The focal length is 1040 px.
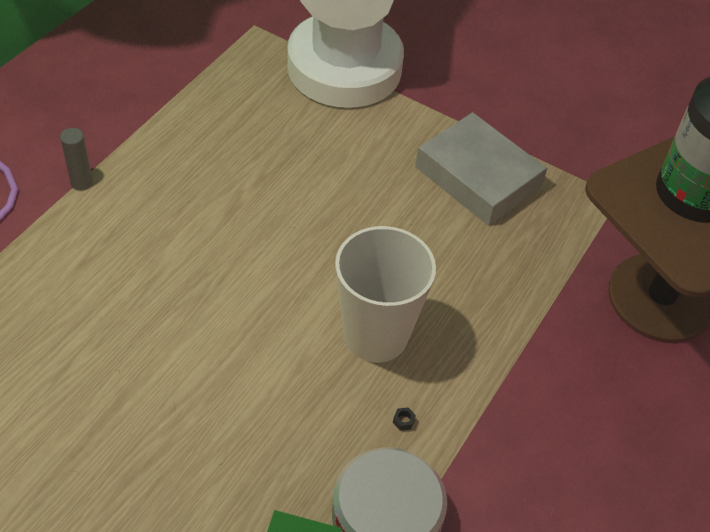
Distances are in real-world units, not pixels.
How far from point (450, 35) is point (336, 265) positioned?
437mm

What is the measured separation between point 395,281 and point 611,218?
0.186 meters

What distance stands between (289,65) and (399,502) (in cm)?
50.2

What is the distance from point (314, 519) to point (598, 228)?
40.2 centimetres

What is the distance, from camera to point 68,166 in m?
0.956

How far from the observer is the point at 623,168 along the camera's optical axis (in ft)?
2.798

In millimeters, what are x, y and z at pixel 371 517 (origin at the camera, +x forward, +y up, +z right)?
(759, -183, 12)

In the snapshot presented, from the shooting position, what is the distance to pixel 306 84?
106.1 cm

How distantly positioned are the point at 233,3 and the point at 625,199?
54.1cm

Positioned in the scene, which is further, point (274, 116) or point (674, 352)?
point (274, 116)

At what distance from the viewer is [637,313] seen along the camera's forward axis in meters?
0.923

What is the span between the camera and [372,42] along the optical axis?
1.045m

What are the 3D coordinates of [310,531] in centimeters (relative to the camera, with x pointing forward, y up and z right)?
(73.4, -18.7, -3.2)

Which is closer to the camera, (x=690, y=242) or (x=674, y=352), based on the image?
(x=690, y=242)

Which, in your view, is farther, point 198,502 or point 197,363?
point 197,363

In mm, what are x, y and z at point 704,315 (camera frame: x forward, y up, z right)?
(926, -44, 311)

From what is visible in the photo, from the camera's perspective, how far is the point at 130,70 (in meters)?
1.086

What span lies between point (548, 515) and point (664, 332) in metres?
0.210

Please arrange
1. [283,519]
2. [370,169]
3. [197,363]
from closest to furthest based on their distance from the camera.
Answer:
[283,519] → [197,363] → [370,169]

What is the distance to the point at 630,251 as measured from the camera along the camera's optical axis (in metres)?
0.977

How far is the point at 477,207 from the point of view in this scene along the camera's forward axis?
0.982 meters

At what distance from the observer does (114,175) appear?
0.995m

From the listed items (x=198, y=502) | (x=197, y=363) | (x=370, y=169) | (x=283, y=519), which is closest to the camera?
(x=283, y=519)
